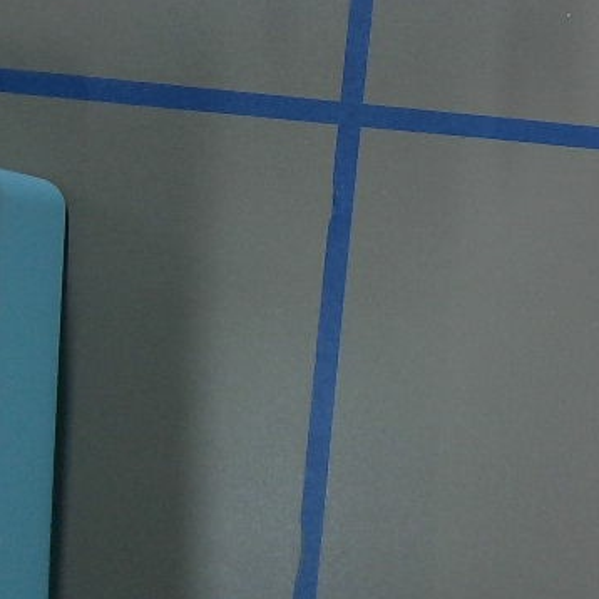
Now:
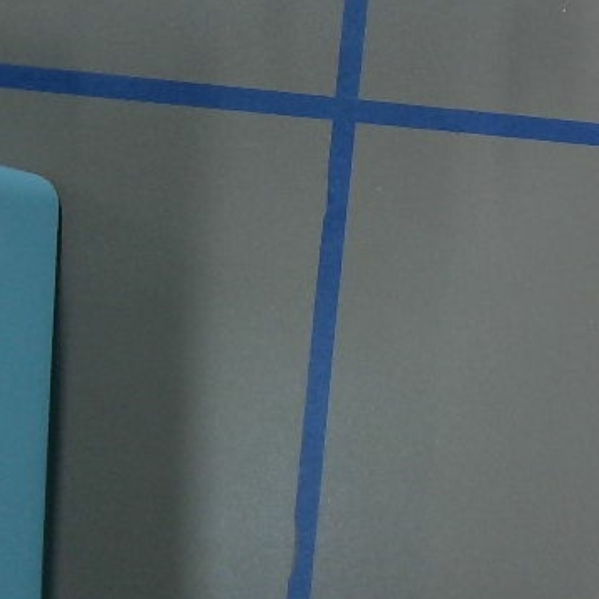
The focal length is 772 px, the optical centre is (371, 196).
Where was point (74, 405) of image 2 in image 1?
[81, 409]
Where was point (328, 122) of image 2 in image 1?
[334, 127]
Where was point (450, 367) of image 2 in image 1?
[455, 370]
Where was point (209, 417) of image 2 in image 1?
[215, 420]
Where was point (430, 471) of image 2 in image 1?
[436, 474]
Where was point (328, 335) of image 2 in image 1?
[334, 339]
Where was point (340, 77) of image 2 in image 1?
[345, 82]
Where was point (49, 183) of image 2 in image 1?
[56, 187]
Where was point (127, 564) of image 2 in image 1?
[134, 567]
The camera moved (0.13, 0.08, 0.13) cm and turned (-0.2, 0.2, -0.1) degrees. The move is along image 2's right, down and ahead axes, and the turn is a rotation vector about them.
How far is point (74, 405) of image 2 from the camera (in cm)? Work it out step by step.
Match in image 1: (81, 409)
Lens distortion: small
With the camera's turn undone = (81, 409) rotated by (0.2, -0.2, 0.1) degrees = (78, 406)
Disparity in x = 78 − 74 = 4 px, too small to triangulate
Estimated depth ≈ 33.6 cm
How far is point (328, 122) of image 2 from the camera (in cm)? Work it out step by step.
Match in image 1: (334, 127)
Lens distortion: small
With the camera's turn undone = (334, 127) rotated by (0.2, -0.2, 0.1) degrees = (331, 124)
Disparity in x = 331 − 328 = 3 px, too small to triangulate
Estimated depth ≈ 34.1 cm
